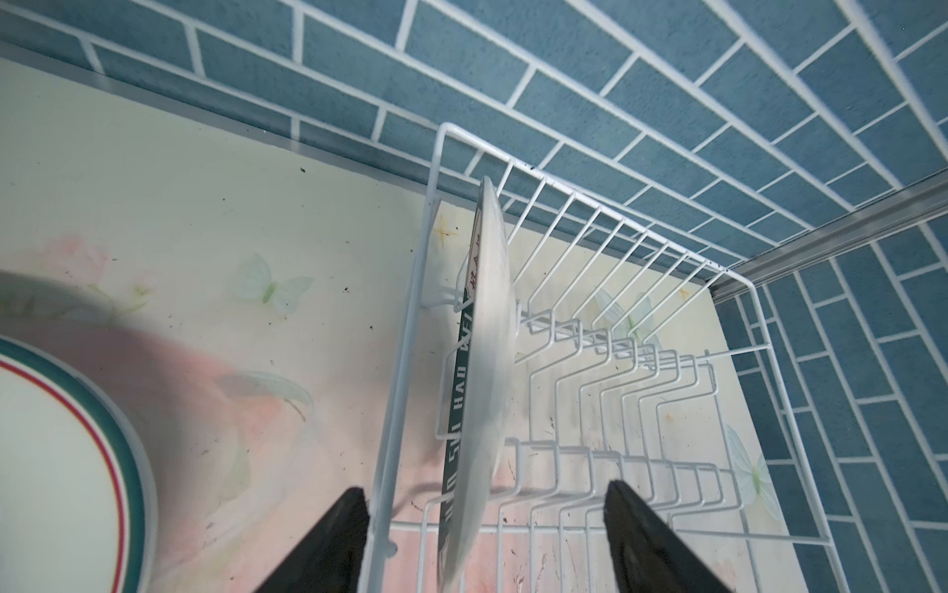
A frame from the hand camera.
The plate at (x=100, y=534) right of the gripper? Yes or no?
No.
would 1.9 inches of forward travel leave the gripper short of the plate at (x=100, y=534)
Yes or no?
No.
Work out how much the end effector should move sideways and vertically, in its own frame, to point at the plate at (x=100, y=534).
Left by 6.5 inches, down by 2.3 inches.
